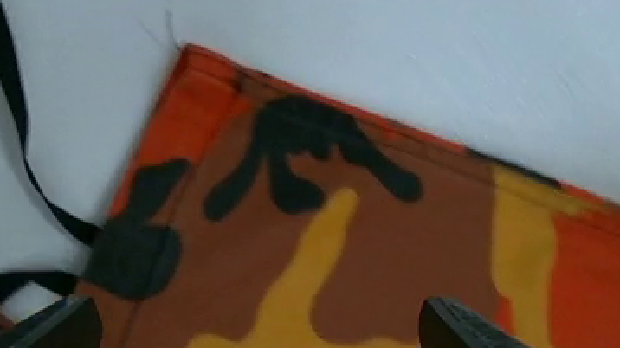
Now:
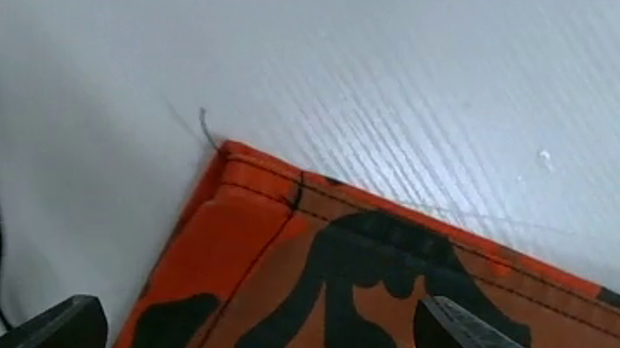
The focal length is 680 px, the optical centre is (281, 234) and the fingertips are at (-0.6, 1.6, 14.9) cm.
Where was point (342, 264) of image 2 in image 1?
[278, 135]
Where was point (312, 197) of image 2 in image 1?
[251, 84]
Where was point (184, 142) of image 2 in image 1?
[156, 44]
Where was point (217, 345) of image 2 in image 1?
[191, 197]
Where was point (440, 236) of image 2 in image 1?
[347, 114]
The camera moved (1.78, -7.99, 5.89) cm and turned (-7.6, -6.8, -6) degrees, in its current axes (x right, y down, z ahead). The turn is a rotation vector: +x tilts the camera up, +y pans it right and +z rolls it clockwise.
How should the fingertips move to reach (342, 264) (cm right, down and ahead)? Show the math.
In image 1: (278, 135)
Lens distortion: small
With the camera's turn undone = (278, 135) rotated by (7.6, 6.8, 6) degrees = (376, 44)
Shift in y = 44 - 264 = -220 px
Pixels from centre = 44 - 234 = -190 px
Depth = (focal length * move down - pixels from centre * move ahead) / shift = (680 * (-7.99) - (-190) * 5.89) / (-220) = (-5433.2 - (-1119.1)) / (-220) = -4314.1 / (-220) = 19.6 cm
Right of the camera = (x - centre x) * depth / focal length = (342 - 281) * 19.6 / 680 = 1.8 cm
Down from the camera = (y - centre y) * depth / focal length = (264 - 234) * 19.6 / 680 = 0.9 cm
From the fingertips = (right, down, depth) - fingertips = (1.8, 0.9, 19.6) - (-0.6, 1.6, 14.9) = (2.4, -0.7, 4.7) cm
Would the fingertips close on that exact spot? no
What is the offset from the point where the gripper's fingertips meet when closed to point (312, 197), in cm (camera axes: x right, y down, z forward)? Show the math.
In image 1: (251, 84)
Lens distortion: small
With the camera's turn undone = (251, 84) rotated by (7.6, 6.8, 6) degrees = (354, -13)
Shift in y = -13 - 197 = -210 px
Pixels from centre = -13 - 234 = -247 px
Depth = (focal length * move down - pixels from centre * move ahead) / shift = (680 * (-7.99) - (-247) * 5.89) / (-210) = (-5433.2 - (-1454.83)) / (-210) = -3978.37 / (-210) = 18.9 cm
Right of the camera = (x - centre x) * depth / focal length = (312 - 281) * 18.9 / 680 = 0.9 cm
Down from the camera = (y - centre y) * depth / focal length = (197 - 234) * 18.9 / 680 = -1.0 cm
From the fingertips = (right, down, depth) - fingertips = (0.9, -1.0, 18.9) - (-0.6, 1.6, 14.9) = (1.5, -2.6, 4.0) cm
Would the fingertips close on that exact spot? no
